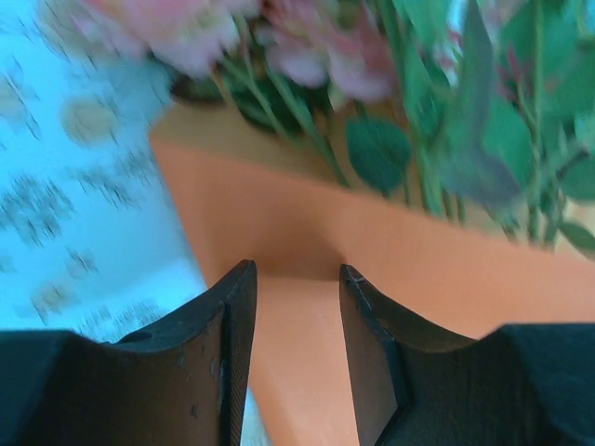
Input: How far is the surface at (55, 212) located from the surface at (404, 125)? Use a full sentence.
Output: Going straight from the surface at (55, 212) to the surface at (404, 125) covers 0.142 meters.
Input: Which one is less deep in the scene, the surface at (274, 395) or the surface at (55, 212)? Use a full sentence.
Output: Depth-wise, of the surface at (274, 395) and the surface at (55, 212), the nearer is the surface at (55, 212).
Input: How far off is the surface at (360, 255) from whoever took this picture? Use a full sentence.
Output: The range from the camera to the surface at (360, 255) is 0.158 meters.
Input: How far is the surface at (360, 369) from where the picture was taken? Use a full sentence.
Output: In this image, the depth of the surface at (360, 369) is roughly 0.098 meters.
